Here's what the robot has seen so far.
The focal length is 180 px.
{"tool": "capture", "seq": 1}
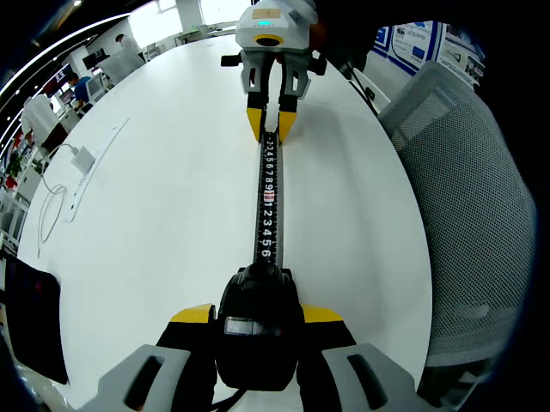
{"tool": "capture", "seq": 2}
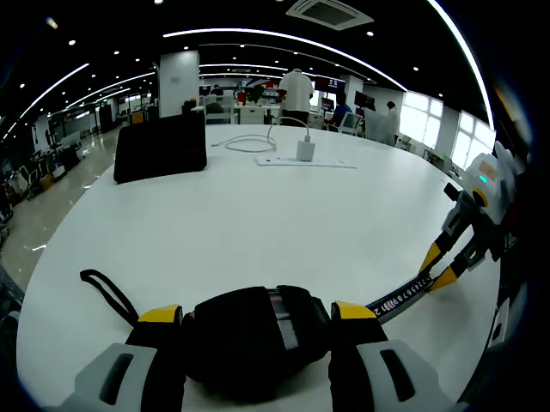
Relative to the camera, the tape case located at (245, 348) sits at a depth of 55 mm.
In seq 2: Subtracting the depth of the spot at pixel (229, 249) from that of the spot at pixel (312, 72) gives 4576 mm.
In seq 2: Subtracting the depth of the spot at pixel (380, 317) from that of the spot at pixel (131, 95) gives 3427 mm.
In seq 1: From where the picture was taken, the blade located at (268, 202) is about 189 mm away.
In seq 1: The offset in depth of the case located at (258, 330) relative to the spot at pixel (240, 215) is -118 mm.
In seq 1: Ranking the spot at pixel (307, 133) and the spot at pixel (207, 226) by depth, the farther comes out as the spot at pixel (307, 133).
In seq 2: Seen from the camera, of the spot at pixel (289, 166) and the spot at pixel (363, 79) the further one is the spot at pixel (363, 79).
